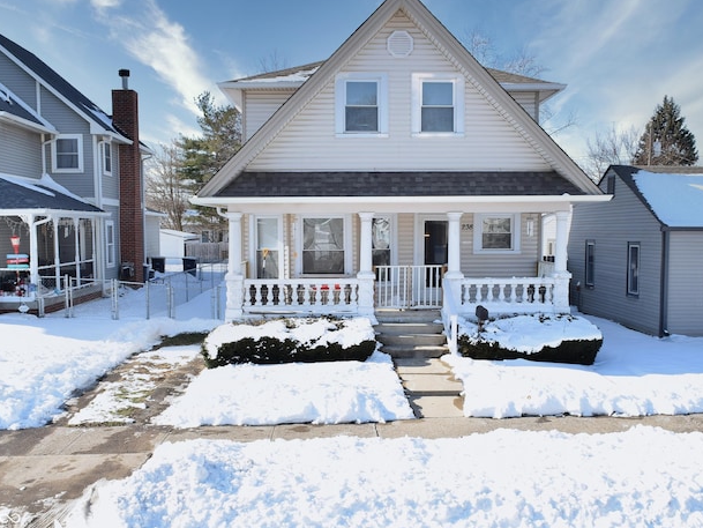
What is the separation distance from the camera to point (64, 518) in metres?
4.57

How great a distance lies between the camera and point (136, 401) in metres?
7.77

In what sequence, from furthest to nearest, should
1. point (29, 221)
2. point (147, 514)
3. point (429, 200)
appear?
point (29, 221) → point (429, 200) → point (147, 514)

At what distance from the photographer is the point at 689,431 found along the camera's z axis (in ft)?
21.6

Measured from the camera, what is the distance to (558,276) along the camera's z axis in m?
10.8

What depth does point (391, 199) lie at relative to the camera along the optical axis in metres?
10.4

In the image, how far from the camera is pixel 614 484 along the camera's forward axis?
487 cm

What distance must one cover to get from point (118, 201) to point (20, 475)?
53.8 ft

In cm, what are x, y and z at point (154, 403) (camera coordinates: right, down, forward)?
(-310, 219, 769)

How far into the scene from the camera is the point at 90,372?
8.89m

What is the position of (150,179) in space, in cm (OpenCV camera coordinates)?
(-2096, -880, 5111)

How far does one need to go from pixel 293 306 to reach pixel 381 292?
96.4 inches

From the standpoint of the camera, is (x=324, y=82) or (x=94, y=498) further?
(x=324, y=82)

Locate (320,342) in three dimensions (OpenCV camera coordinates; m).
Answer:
(-0.59, 1.48, 9.22)

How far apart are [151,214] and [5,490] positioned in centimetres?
2139

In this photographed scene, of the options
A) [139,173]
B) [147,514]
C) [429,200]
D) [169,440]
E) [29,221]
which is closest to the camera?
[147,514]

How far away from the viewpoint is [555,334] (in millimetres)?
9497

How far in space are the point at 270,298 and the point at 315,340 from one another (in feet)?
7.13

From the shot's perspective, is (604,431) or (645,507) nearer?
(645,507)

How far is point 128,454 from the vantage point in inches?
236

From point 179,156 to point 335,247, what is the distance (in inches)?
1610

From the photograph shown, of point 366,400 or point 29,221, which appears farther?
point 29,221

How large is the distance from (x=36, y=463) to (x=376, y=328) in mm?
6381
